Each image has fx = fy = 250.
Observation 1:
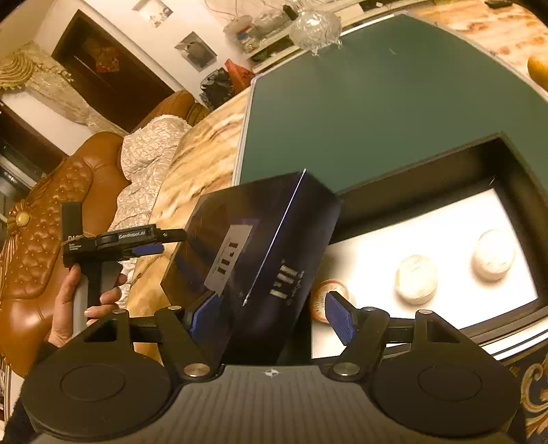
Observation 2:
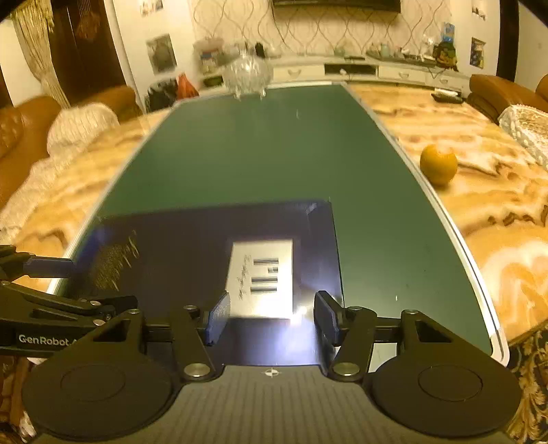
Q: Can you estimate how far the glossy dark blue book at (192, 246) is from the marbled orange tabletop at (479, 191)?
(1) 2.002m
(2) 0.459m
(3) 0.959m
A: 2
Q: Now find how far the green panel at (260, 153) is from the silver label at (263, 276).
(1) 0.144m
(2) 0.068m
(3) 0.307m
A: 3
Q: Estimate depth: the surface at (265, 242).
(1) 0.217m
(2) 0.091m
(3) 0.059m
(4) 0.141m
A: 1
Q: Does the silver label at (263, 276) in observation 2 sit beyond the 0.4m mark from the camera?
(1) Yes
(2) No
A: 2
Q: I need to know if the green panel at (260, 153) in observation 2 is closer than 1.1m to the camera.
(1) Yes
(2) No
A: 1
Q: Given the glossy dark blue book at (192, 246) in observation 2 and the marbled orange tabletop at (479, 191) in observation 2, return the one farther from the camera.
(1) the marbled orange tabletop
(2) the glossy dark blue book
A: 1
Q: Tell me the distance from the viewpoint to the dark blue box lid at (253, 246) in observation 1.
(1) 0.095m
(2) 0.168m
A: 2
